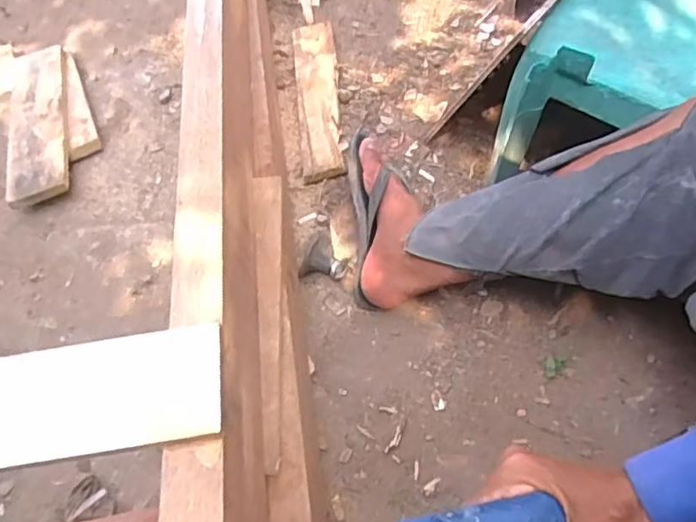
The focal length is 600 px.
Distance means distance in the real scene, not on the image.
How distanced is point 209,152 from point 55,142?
1.630ft

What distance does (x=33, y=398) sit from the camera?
18.55 inches

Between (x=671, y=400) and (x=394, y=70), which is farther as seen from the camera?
(x=394, y=70)

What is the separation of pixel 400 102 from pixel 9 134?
63.7cm

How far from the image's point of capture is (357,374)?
0.777m

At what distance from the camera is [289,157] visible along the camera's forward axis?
37.35 inches

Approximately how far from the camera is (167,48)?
3.664 feet

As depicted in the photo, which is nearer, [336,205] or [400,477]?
[400,477]

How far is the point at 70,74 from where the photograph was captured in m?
1.031

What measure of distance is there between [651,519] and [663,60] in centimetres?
50.3

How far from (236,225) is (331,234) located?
285 mm

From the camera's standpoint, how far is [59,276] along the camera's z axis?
0.885 m

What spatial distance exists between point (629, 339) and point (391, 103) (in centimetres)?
50.6

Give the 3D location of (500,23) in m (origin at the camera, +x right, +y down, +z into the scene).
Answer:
(0.268, -0.419, 1.041)

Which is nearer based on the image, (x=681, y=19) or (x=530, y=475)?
(x=530, y=475)

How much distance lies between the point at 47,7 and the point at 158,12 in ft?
0.737

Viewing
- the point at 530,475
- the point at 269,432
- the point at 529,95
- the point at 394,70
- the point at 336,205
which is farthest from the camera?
the point at 394,70

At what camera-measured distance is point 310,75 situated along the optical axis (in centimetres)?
100.4

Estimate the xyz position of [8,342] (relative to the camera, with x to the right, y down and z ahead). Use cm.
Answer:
(-46.5, 11.1, 84.1)

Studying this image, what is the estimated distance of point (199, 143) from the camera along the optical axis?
0.613 metres

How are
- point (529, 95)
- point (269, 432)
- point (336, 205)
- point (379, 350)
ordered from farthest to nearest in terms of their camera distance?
point (336, 205) → point (379, 350) → point (529, 95) → point (269, 432)

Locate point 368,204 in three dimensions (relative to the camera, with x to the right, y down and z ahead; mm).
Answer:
(27, -76, 807)

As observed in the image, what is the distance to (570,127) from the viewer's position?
0.868 meters
